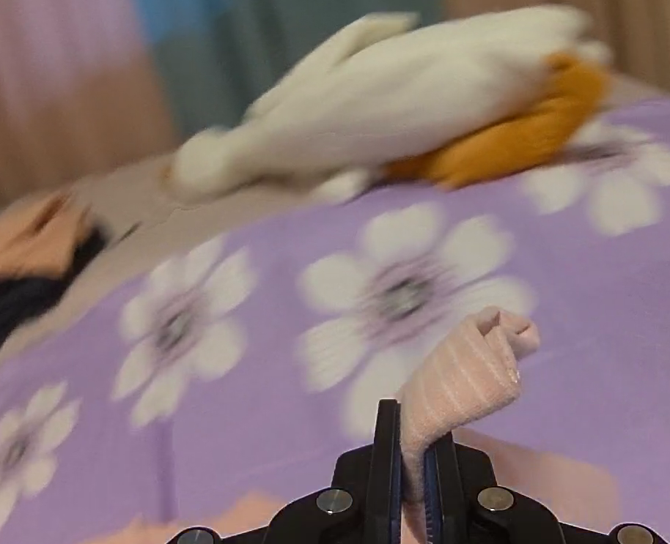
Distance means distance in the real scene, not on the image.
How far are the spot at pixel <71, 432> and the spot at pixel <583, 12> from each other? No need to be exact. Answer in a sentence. From the spot at pixel <71, 432> to the spot at pixel <583, 12> it is 150 centimeters.
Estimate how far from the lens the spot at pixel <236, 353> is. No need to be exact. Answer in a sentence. Looking through the camera, the spot at pixel <236, 353> is about 49 centimeters away.
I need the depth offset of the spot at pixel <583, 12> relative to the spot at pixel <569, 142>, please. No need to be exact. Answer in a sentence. The camera's distance to the spot at pixel <583, 12> is greater than its distance to the spot at pixel <569, 142> by 49 centimeters.
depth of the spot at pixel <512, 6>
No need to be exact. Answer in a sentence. Along the camera's viewing axis, the spot at pixel <512, 6> is 103 centimeters out.
